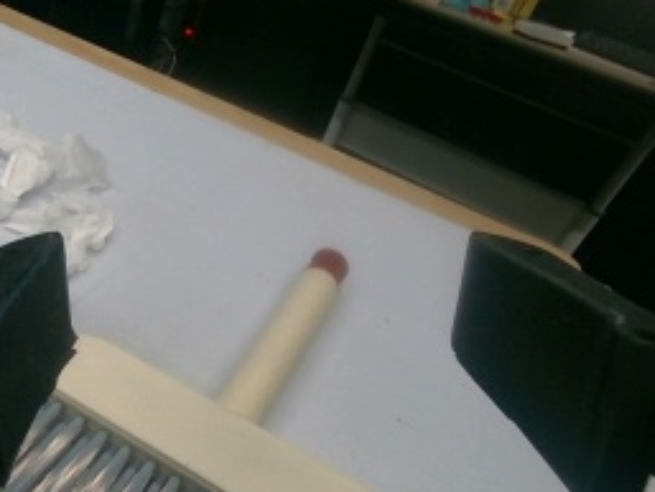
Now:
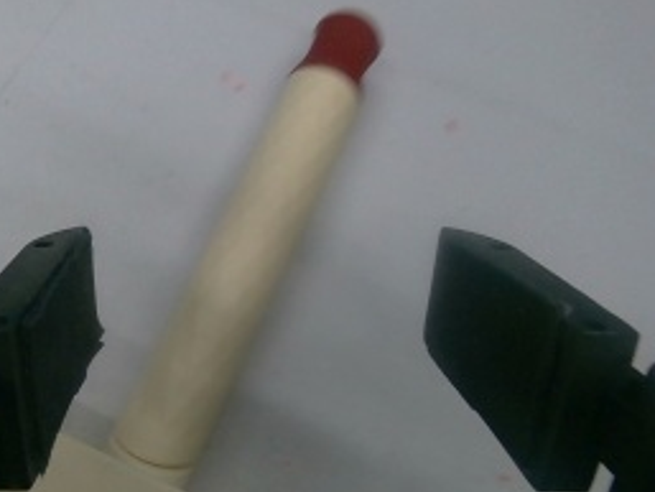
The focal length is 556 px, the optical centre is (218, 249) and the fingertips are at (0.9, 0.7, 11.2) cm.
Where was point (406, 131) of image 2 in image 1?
[363, 315]
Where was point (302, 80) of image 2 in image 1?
[309, 273]
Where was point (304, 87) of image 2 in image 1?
[309, 278]
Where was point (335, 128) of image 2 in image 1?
[324, 305]
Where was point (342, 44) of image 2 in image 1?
[330, 261]
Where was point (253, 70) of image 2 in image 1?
[277, 270]
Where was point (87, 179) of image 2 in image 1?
[181, 306]
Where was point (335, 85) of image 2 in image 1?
[328, 279]
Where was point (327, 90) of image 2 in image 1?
[323, 281]
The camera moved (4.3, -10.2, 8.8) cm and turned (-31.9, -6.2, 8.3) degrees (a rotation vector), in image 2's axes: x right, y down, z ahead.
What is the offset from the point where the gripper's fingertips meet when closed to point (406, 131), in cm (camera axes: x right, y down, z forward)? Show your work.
Match in image 1: (363, 315)
Lens distortion: small
Corrected for the turn = (363, 315) rotated by (31.9, 6.2, -8.3) degrees = (435, -47)
Disparity in y = -47 - 131 = -178 px
Pixels from centre = -47 - 249 = -296 px
Depth = (focal length * move down - pixels from centre * move ahead) / disparity = (556 * (-10.2) - (-296) * 8.8) / (-178) = (-5671.2 - (-2604.8)) / (-178) = -3066.4 / (-178) = 17.2 cm
Right of the camera = (x - centre x) * depth / focal length = (406 - 218) * 17.2 / 556 = 5.8 cm
Down from the camera = (y - centre y) * depth / focal length = (131 - 249) * 17.2 / 556 = -3.7 cm
From the fingertips = (right, down, depth) - fingertips = (5.8, -3.7, 17.2) - (0.9, 0.7, 11.2) = (4.9, -4.4, 6.0) cm
Is that point where the fingertips would close? no
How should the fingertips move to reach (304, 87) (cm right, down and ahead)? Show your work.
Match in image 1: (309, 278)
Lens distortion: small
Corrected for the turn = (309, 278) rotated by (31.9, 6.2, -8.3) degrees = (371, -84)
Disparity in y = -84 - 87 = -171 px
Pixels from centre = -84 - 249 = -333 px
Depth = (focal length * move down - pixels from centre * move ahead) / disparity = (556 * (-10.2) - (-333) * 8.8) / (-171) = (-5671.2 - (-2930.4)) / (-171) = -2740.8 / (-171) = 16.0 cm
Right of the camera = (x - centre x) * depth / focal length = (304 - 218) * 16.0 / 556 = 2.5 cm
Down from the camera = (y - centre y) * depth / focal length = (87 - 249) * 16.0 / 556 = -4.7 cm
From the fingertips = (right, down, depth) - fingertips = (2.5, -4.7, 16.0) - (0.9, 0.7, 11.2) = (1.6, -5.4, 4.8) cm
Is that point where the fingertips would close? no
